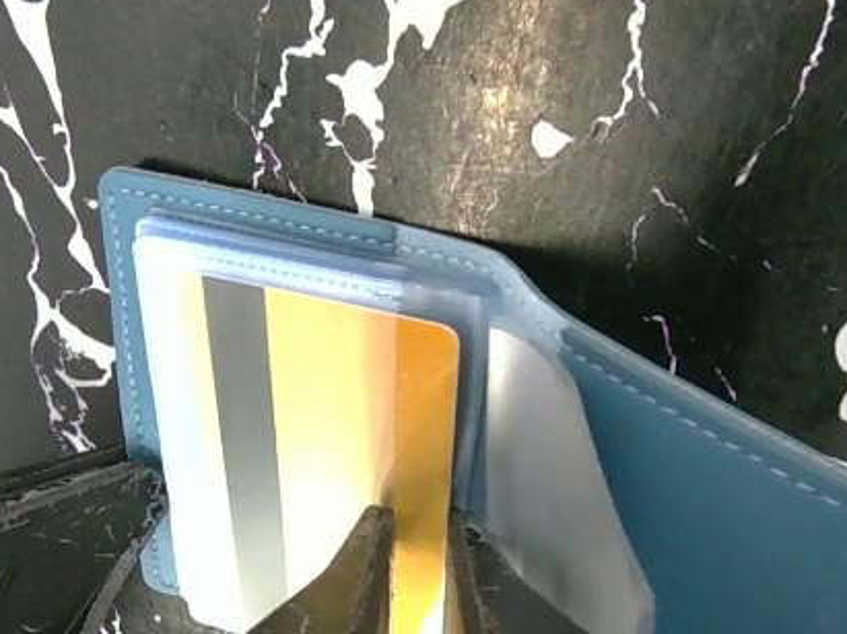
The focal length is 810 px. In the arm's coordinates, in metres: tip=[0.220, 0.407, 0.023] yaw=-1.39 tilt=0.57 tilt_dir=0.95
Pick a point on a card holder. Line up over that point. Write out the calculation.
Card holder: at (780, 558)
Where the gripper would land: (423, 533)
Error right in the picture ≈ 0.059 m
Error up in the picture ≈ 0.019 m, after correcting for the viewing angle (in raw pixels, the point is below the landing spot)
Picture right, in the arm's axes = (cos(yaw), sin(yaw)) = (cos(-1.39), sin(-1.39)) = (0.180, -0.984)
Picture up, in the arm's axes = (-sin(yaw), cos(yaw)) = (0.984, 0.180)
Move = error right × picture right + error up × picture up = 0.059 × (0.180, -0.984) + 0.019 × (0.984, 0.180) = (0.029, -0.055) m
New position = tip + move = (0.220, 0.407) + (0.029, -0.055) = (0.249, 0.352) m
Distance to move = √(0.029² + (-0.055)²) = 0.062 m
Lined up to begin with (within 0.02 m)? 0.062 ≥ 0.02, so no
